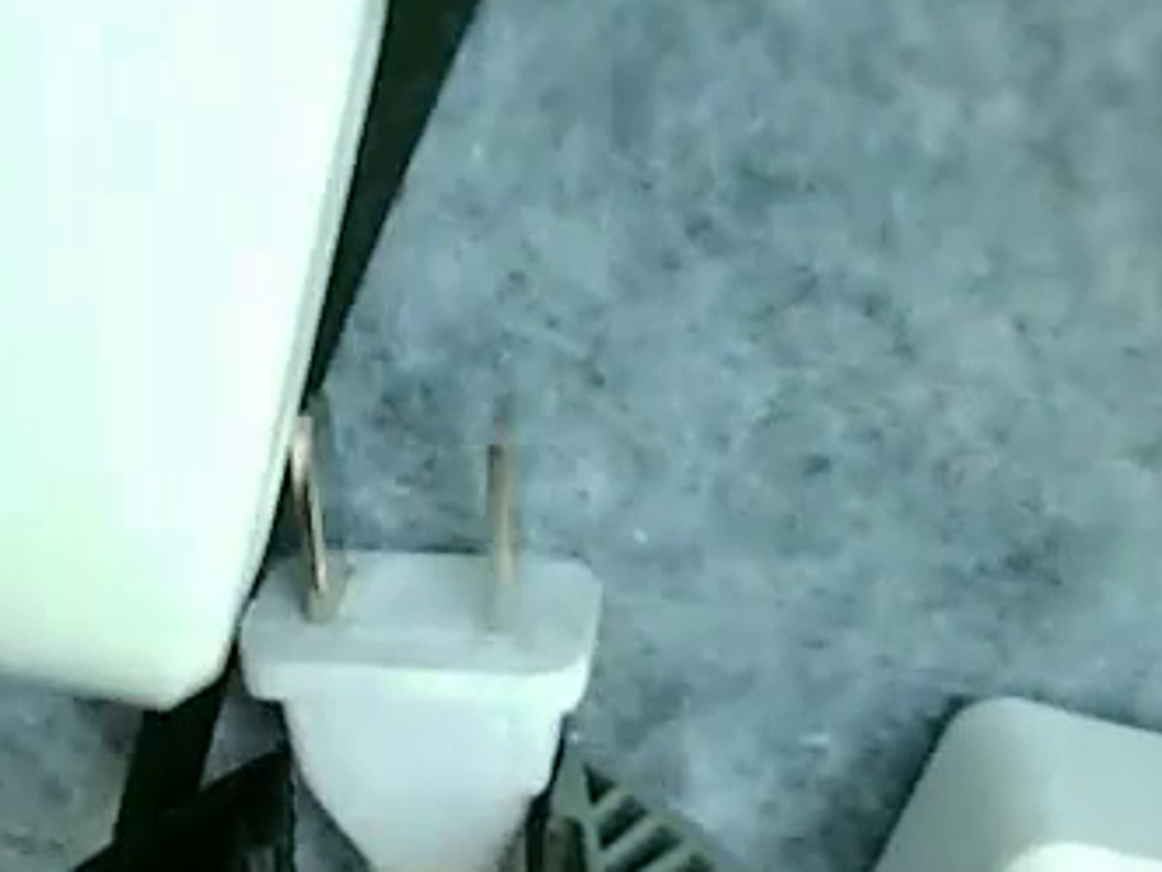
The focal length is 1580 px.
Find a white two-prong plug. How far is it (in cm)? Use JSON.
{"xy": [418, 684], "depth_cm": 10.7}
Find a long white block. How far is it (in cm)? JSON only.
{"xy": [120, 166], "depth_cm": 7.1}
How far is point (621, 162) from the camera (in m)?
0.099
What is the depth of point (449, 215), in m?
0.101
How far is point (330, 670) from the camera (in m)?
0.107
